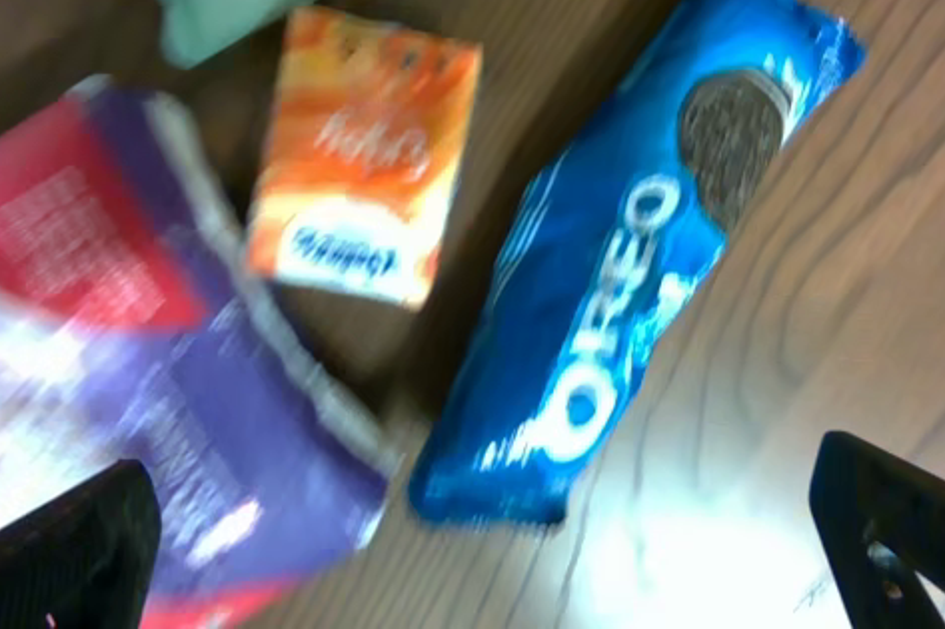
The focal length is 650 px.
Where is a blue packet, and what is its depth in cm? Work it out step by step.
Position in the image: (614, 246)
Endpoints: (537, 177), (697, 282)
Apparent span = sqrt((697 - 537)^2 + (282 - 177)^2) = 191 px
Actual span ≈ 5.4 cm
Distance = focal length * actual span / apparent span = 650 * 5.4 / 191 = 18.4 cm
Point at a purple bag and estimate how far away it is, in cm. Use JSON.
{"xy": [62, 340], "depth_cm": 14.6}
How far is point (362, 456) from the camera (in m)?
0.17
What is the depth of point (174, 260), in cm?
15.1
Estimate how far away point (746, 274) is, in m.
0.21
